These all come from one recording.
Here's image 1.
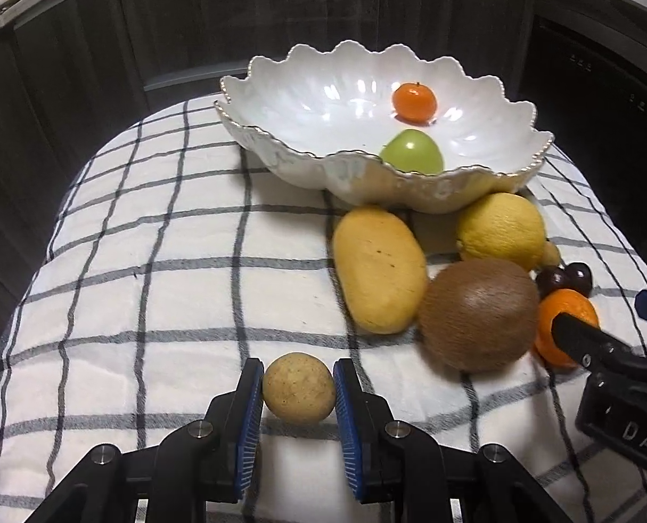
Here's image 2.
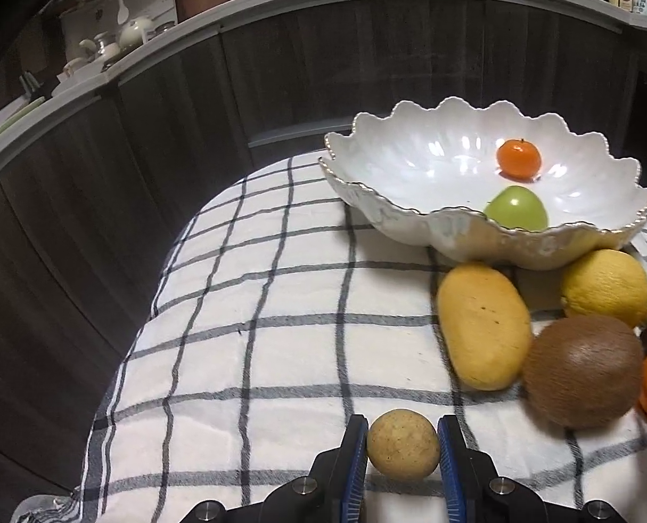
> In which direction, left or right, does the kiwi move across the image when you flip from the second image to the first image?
left
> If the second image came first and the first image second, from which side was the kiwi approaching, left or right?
right
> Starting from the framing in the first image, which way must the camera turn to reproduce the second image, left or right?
left
